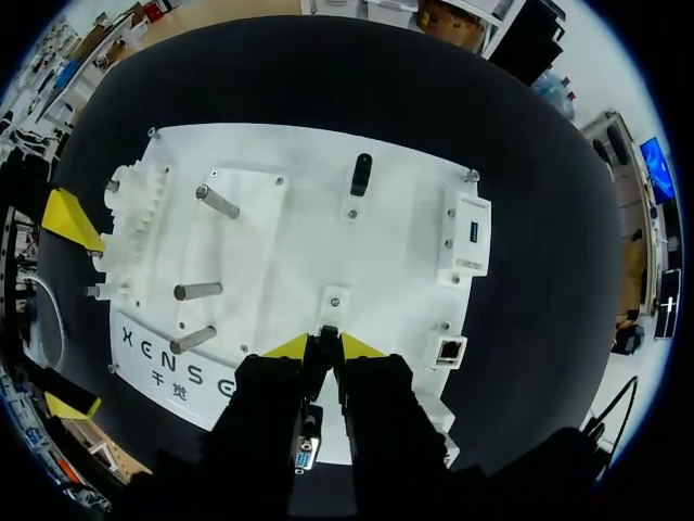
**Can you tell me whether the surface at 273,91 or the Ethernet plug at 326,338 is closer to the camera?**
The Ethernet plug at 326,338.

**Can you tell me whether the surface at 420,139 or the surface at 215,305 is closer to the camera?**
The surface at 215,305.

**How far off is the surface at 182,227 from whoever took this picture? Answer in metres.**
0.140 m.

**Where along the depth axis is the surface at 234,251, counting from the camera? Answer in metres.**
0.136 m.

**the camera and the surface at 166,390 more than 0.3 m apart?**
No.

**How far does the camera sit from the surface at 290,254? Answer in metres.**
0.141 m.

